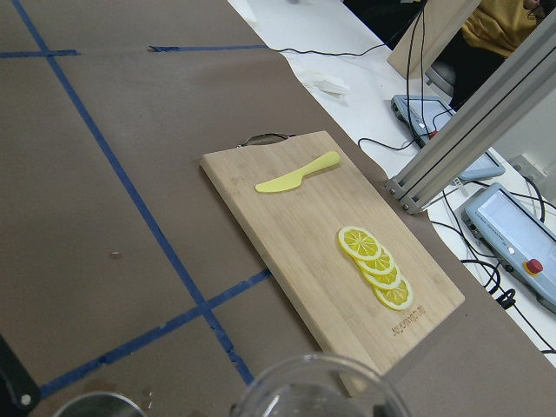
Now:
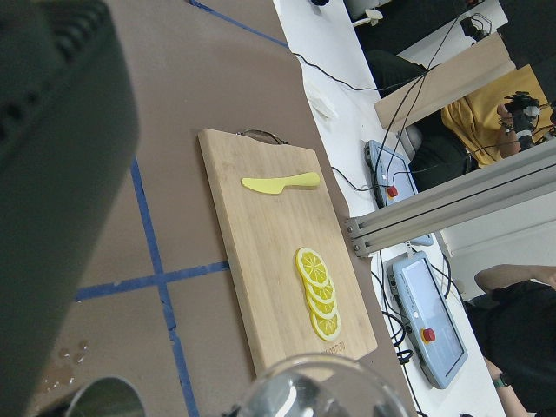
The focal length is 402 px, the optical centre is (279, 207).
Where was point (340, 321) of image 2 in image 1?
[410, 286]
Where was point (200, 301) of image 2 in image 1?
[251, 315]
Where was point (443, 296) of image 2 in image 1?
[539, 220]
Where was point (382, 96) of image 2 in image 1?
[392, 48]
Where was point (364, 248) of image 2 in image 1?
[414, 204]
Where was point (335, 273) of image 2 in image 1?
[389, 240]
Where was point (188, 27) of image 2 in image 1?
[161, 72]
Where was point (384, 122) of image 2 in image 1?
[403, 73]
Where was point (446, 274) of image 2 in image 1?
[535, 197]
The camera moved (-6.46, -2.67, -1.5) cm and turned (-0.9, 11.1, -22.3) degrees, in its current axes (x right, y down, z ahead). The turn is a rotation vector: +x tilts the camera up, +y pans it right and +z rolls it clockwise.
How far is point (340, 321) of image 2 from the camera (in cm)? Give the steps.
Same point in image 1: (410, 286)
Lens distortion: small
Corrected for the turn = (410, 286) rotated by (0.9, -11.1, 22.3) degrees = (293, 304)
Parallax in x = 293 - 340 = -47 px
Pixels from centre = 293 - 279 = 14 px
Depth = (focal length · move right - pixels from centre · move ahead) / parallax = (402 · (-6.46) - 14 · (-1.5)) / (-47) = (-2596.92 - (-21)) / (-47) = -2575.92 / (-47) = 54.8 cm
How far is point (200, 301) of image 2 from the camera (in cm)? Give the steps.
Same point in image 1: (251, 315)
Lens distortion: small
Corrected for the turn = (251, 315) rotated by (0.9, -11.1, 22.3) degrees = (133, 278)
Parallax in x = 133 - 200 = -67 px
Pixels from centre = 133 - 279 = -146 px
Depth = (focal length · move right - pixels from centre · move ahead) / parallax = (402 · (-6.46) - (-146) · (-1.5)) / (-67) = (-2596.92 - 219) / (-67) = -2815.92 / (-67) = 42.0 cm
